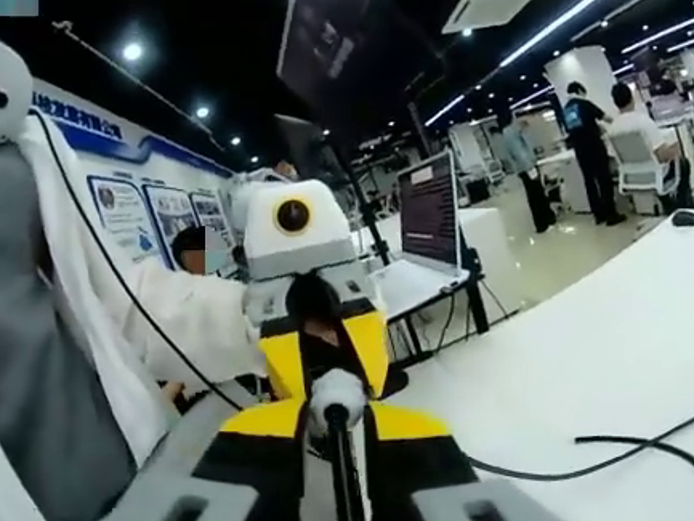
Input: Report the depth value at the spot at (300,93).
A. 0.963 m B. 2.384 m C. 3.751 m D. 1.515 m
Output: A.
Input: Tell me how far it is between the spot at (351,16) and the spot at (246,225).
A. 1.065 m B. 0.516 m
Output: B.
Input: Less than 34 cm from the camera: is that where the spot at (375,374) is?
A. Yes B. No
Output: A.
